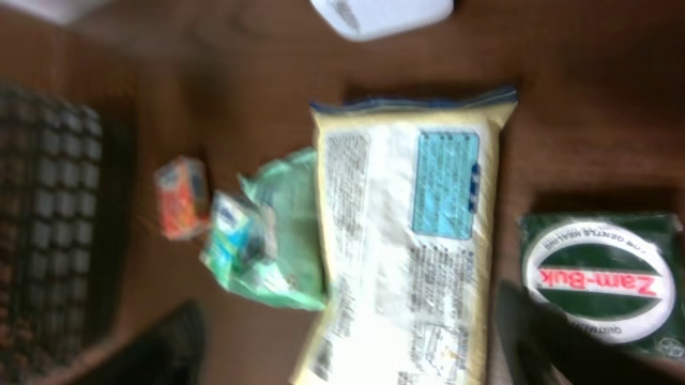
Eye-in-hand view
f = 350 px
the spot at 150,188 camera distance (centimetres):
44.5
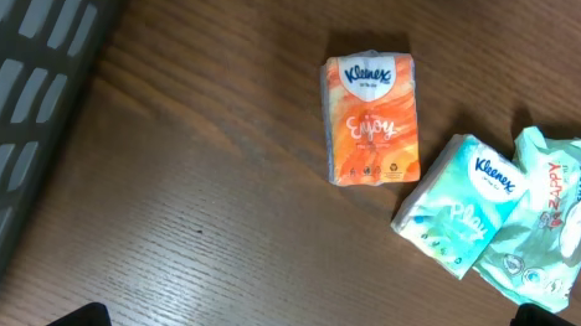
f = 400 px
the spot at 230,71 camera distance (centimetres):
25.5
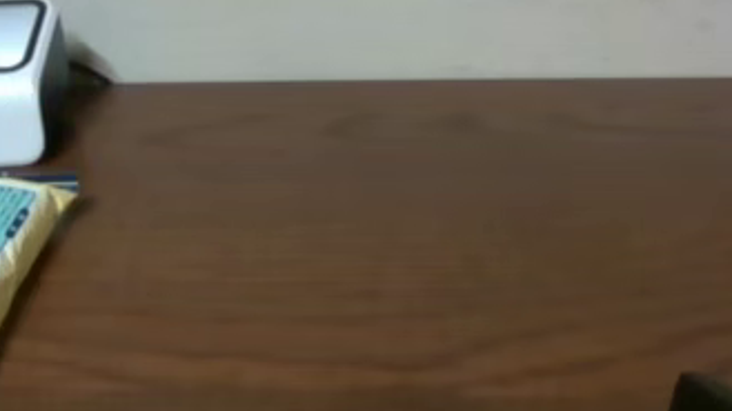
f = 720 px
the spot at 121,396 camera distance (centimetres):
31.0
